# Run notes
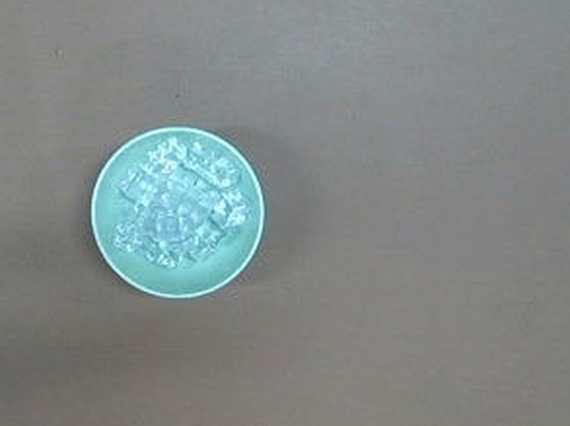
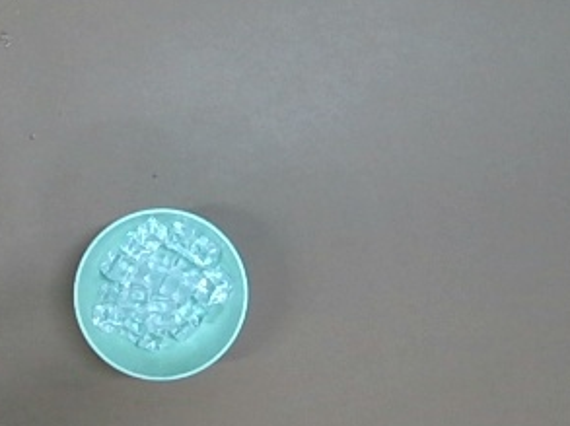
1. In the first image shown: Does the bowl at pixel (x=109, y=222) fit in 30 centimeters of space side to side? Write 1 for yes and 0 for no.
1
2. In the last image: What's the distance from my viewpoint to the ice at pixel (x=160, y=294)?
Roughly 60.9 centimeters.
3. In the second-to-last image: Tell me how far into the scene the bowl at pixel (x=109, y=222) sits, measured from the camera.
I'd say 60.4 centimeters.
